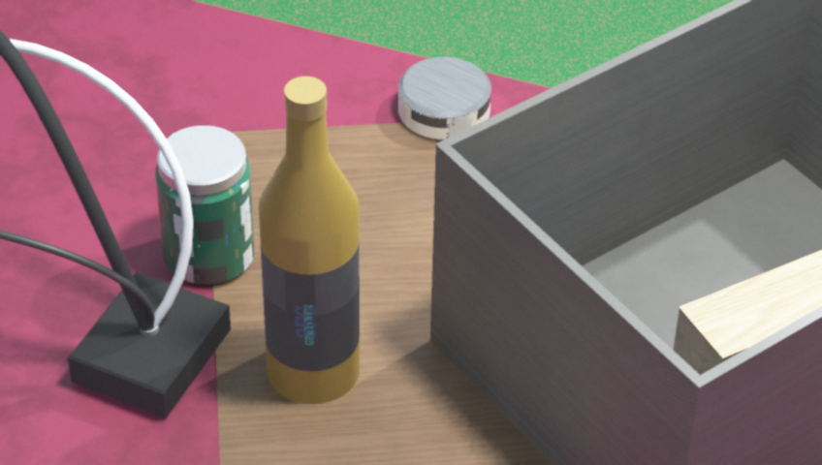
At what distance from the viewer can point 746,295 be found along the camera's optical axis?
1.692 metres

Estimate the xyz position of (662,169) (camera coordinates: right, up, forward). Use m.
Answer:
(0.214, 0.054, 1.801)

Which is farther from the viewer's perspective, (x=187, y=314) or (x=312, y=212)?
(x=187, y=314)

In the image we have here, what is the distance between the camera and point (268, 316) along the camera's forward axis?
166.0 centimetres

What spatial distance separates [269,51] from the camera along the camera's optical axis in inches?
79.55

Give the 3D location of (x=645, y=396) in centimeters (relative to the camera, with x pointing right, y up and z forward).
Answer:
(16.6, -11.6, 149.6)

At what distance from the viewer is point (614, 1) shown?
3341mm

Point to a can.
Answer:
(443, 97)

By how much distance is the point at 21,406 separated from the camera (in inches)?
66.91

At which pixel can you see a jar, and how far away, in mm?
(211, 204), 1726 mm

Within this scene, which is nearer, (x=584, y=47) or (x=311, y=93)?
(x=311, y=93)

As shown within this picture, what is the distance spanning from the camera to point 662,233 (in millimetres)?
1844

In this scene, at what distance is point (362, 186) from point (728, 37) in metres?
0.358

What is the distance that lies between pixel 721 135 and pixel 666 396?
1.369 feet

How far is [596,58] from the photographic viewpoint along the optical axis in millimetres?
3240

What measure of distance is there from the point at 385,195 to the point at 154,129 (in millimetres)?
293

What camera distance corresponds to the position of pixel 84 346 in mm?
1700

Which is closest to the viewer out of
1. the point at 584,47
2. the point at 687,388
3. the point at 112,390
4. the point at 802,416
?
the point at 687,388

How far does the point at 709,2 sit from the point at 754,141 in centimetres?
151.2
